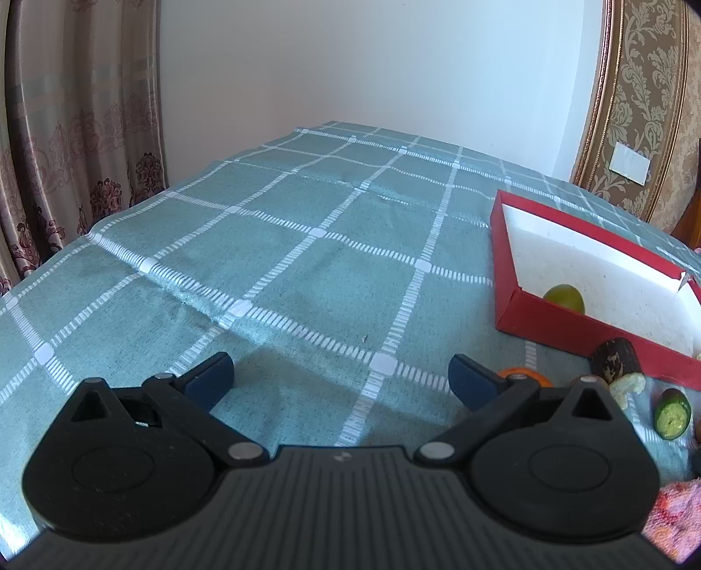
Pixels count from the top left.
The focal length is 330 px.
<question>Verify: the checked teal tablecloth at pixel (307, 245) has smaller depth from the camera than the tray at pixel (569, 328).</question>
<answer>no</answer>
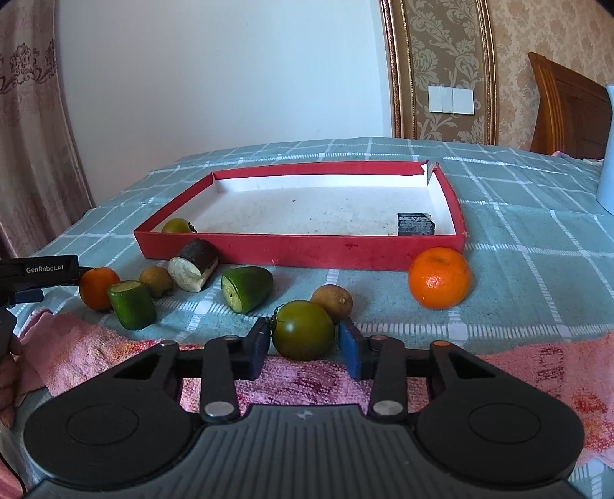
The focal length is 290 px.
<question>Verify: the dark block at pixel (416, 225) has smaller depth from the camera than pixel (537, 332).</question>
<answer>no</answer>
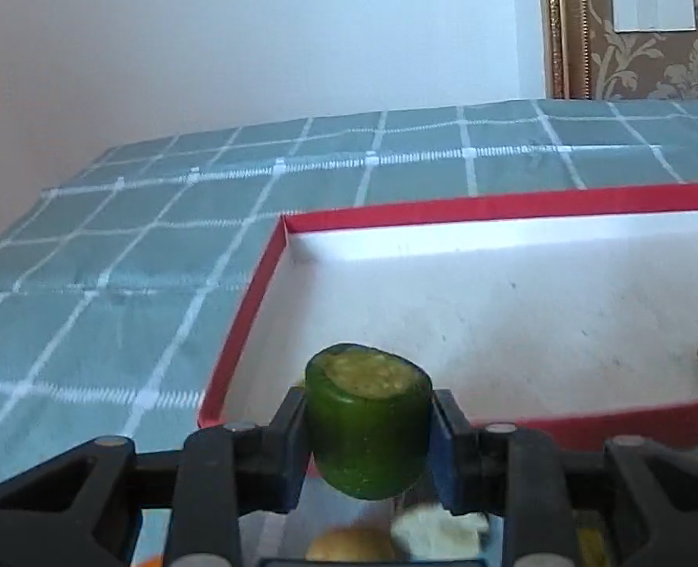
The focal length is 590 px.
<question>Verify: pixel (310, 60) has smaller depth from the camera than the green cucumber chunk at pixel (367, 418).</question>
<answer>no</answer>
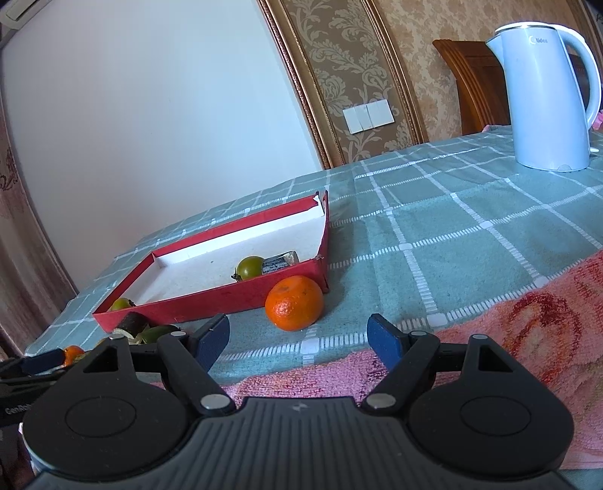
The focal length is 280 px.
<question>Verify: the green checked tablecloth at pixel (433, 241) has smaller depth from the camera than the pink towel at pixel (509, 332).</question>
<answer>no</answer>
